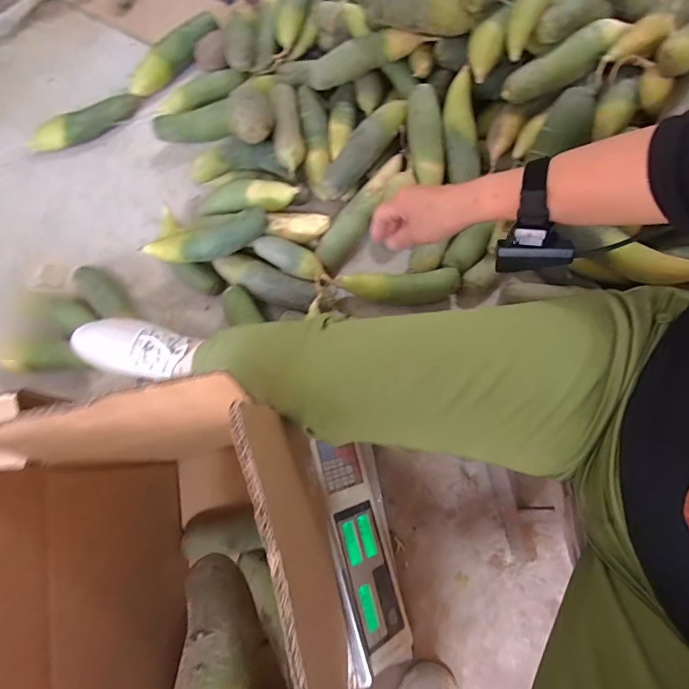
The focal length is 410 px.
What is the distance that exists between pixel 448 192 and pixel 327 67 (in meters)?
0.51

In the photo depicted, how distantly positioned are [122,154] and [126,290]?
324 mm

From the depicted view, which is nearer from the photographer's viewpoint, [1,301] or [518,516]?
[518,516]

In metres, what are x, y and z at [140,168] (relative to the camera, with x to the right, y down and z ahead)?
(-0.432, -0.373, 0.873)

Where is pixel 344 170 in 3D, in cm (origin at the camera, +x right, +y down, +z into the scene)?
(0.0, -31.0, 73.3)

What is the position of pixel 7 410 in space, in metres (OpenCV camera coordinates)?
(-0.429, 0.083, 0.525)

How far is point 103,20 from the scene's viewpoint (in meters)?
1.02

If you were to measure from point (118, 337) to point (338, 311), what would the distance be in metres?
0.36

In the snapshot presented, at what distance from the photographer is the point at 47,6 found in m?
1.01

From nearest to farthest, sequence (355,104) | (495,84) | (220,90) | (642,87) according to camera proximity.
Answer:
(642,87)
(495,84)
(355,104)
(220,90)

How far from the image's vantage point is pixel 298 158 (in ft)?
2.44

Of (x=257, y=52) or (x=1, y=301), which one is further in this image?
(x=257, y=52)

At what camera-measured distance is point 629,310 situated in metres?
0.37

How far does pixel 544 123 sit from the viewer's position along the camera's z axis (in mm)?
634

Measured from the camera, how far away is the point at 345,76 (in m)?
0.78

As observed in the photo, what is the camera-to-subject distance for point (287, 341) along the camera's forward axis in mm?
349

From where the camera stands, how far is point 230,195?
769 mm

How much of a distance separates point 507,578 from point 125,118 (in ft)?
3.82

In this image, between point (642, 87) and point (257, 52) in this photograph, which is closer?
point (642, 87)

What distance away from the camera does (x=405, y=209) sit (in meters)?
0.45

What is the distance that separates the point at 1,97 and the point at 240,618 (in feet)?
4.17

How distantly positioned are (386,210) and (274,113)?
0.44 meters

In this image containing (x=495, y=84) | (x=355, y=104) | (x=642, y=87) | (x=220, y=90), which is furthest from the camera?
(x=220, y=90)
